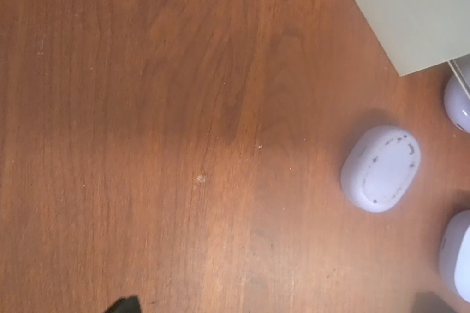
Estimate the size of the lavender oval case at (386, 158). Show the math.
Real span ≈ 5.6 cm
Endpoints: (356, 205), (405, 130)
Span in the image = √((405 − 356)² + (205 − 130)²) = 90 px
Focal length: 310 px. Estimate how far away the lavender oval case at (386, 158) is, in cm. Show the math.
Depth = focal length × real span ÷ span in the image = 310 × 5.6 ÷ 90 = 19.3 cm
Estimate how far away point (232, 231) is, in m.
0.219
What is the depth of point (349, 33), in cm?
22.7
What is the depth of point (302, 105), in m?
0.223
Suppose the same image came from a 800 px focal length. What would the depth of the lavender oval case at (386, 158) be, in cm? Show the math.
Depth = focal length × real span ÷ span in the image = 800 × 5.6 ÷ 90 = 49.8 cm
